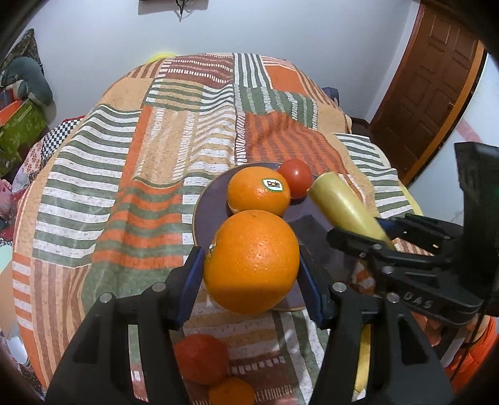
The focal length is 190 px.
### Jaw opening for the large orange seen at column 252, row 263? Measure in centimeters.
Probably around 4.8 cm.

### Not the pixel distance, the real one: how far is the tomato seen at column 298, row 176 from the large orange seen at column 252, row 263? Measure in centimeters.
Roughly 15.6 cm in a straight line.

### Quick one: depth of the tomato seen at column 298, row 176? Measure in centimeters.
21.9 cm from the camera.

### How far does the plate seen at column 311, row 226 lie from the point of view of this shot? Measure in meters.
The plate seen at column 311, row 226 sits about 0.220 m away.

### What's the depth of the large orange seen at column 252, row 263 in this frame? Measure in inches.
3.4 in, roughly.

